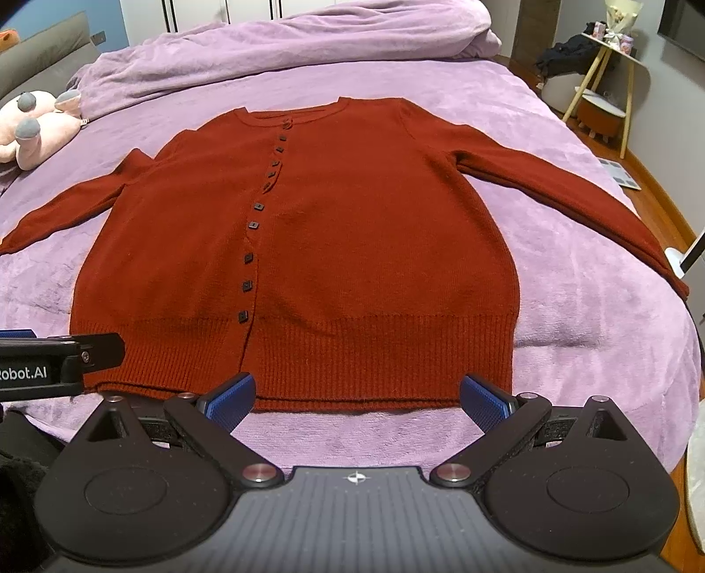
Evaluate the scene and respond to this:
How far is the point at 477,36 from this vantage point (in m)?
0.68

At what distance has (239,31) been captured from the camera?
2.449 feet

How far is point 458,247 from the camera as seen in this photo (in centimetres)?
27.6

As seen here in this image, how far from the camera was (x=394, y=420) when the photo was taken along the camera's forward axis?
21.6 cm

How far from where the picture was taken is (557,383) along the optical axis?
0.22m

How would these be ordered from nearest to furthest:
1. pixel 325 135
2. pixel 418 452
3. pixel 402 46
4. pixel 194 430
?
1. pixel 194 430
2. pixel 418 452
3. pixel 325 135
4. pixel 402 46

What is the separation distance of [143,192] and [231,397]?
411 millimetres

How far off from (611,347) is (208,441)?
0.31 metres

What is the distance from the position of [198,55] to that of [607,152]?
82.74 inches

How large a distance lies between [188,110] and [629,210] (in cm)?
84.4

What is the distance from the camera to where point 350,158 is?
377 millimetres

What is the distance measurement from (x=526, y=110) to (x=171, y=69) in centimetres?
95.0

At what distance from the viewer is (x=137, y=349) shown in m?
0.24

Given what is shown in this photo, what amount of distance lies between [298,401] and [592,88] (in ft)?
7.69

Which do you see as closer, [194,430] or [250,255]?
[194,430]

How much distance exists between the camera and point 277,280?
0.891 ft

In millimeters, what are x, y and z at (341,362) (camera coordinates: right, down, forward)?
(-10, 44, 237)

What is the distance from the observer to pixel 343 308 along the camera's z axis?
254 mm

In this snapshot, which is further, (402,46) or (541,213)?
(402,46)

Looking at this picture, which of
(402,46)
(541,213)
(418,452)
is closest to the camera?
(418,452)

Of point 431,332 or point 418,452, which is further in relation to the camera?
point 431,332

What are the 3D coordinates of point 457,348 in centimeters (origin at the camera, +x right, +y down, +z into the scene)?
(7.4, 3.4, 23.0)

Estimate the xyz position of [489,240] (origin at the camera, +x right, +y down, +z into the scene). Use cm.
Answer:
(12.0, -5.5, 27.2)
